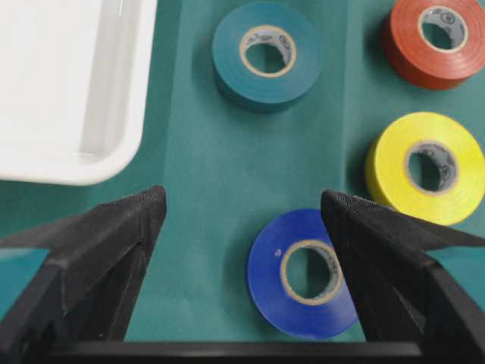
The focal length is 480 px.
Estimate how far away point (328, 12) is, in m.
0.344
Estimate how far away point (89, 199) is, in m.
0.292
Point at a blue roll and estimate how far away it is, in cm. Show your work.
Location: (256, 23)
Endpoints: (213, 57), (321, 57)
Span in the image = 321 - 213 = 108 px
Real span: about 7.1 cm
Depth = focal length * real span / span in the image = 480 * 7.1 / 108 = 31.6 cm
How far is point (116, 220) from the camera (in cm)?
12.2
